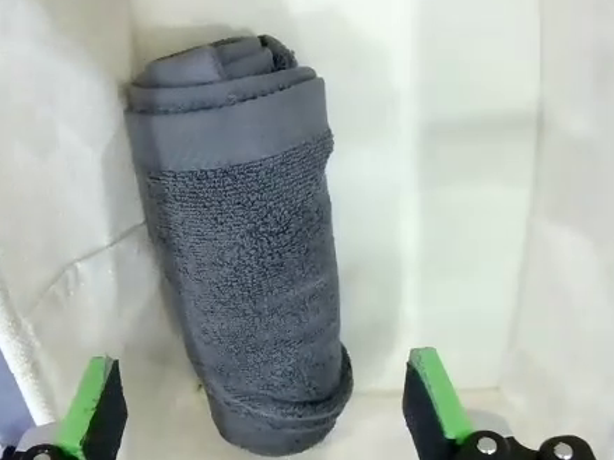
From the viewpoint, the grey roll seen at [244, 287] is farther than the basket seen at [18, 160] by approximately 47 millimetres.
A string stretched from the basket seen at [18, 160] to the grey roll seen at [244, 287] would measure 98 millimetres.
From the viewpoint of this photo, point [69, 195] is 180 millimetres away.
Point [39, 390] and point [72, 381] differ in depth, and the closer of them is point [39, 390].
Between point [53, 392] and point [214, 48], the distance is 143 millimetres.
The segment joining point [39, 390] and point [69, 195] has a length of 75 millimetres.
